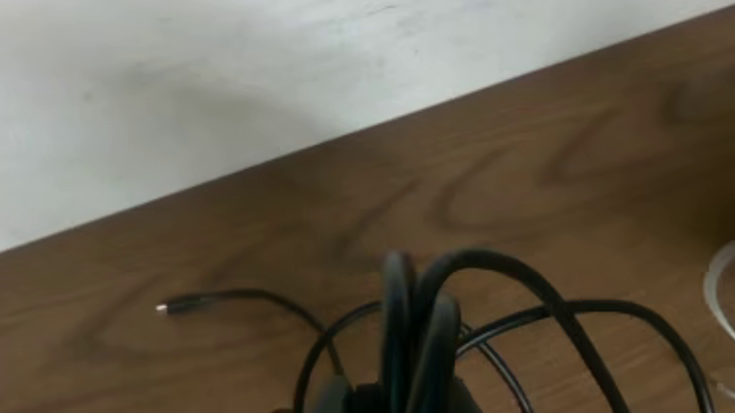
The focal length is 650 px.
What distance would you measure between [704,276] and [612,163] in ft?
0.40

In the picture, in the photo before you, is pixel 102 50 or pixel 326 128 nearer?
pixel 102 50

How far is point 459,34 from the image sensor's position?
51.7cm

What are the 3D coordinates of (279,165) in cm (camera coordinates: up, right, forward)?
(3.6, -7.6, 56.3)

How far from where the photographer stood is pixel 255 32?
1.415 ft

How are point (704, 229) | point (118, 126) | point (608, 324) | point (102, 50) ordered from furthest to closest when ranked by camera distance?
1. point (704, 229)
2. point (608, 324)
3. point (118, 126)
4. point (102, 50)

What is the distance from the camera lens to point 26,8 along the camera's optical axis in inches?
13.87

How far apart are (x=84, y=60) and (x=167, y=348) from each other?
0.22 meters

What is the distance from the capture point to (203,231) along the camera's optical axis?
53.6 cm

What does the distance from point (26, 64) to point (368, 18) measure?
222 mm

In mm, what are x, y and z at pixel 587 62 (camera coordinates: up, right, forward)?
(140, 213, 613)

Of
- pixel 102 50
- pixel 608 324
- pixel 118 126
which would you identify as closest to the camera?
pixel 102 50

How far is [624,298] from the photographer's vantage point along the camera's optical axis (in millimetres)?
503

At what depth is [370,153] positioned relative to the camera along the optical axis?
1.863 ft

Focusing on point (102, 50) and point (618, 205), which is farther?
point (618, 205)

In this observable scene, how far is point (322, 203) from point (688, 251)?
305 mm

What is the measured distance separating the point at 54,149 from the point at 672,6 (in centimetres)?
55.8

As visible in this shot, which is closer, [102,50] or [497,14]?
[102,50]

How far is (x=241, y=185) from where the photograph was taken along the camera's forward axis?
55.4 cm

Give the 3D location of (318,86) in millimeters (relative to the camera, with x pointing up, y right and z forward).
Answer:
(94, -38, 504)

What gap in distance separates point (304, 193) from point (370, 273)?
0.298ft

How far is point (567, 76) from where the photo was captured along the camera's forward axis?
60.6 cm

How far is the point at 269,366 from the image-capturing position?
484 mm
